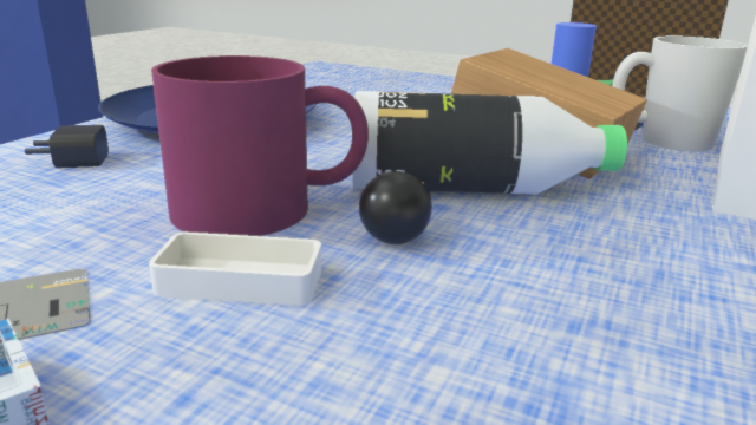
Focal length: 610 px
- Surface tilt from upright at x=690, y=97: 4°
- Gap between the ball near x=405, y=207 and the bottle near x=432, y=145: 33mm
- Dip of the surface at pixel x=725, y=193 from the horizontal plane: 90°
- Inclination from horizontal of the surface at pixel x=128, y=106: 24°
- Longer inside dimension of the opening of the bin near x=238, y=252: 70mm
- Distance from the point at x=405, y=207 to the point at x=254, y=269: 82mm
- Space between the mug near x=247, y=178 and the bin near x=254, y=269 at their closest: 25mm
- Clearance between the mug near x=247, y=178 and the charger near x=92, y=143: 91mm
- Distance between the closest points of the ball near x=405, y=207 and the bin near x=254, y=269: 32mm
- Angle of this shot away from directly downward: 67°
